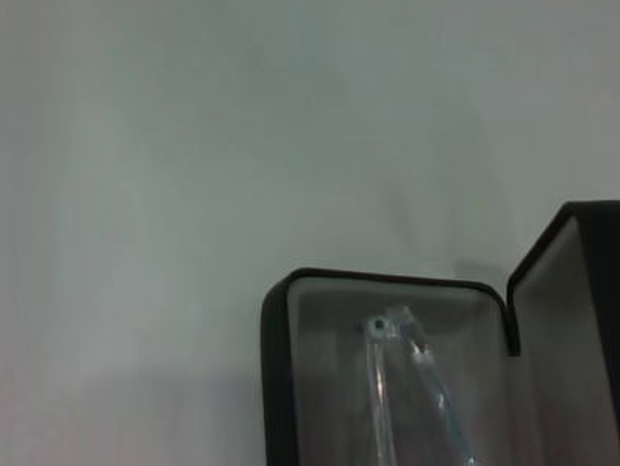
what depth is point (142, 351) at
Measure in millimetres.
246 millimetres.
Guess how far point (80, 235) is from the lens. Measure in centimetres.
25.0 centimetres.
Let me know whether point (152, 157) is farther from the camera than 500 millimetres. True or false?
False.
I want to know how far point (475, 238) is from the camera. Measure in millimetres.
282 millimetres.
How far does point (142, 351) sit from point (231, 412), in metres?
0.028 metres.
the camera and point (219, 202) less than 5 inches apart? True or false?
False.
